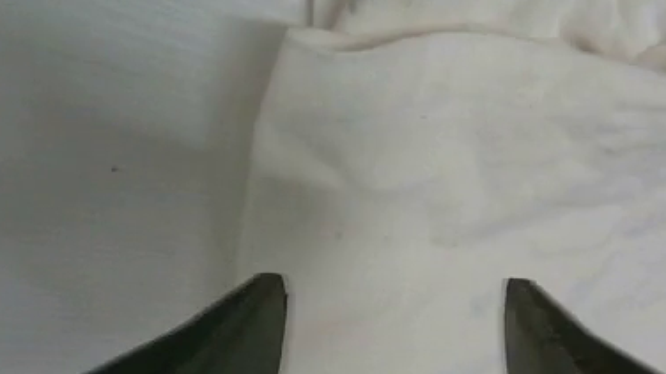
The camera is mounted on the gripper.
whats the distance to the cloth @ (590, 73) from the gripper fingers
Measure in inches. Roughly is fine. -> About 5 in.
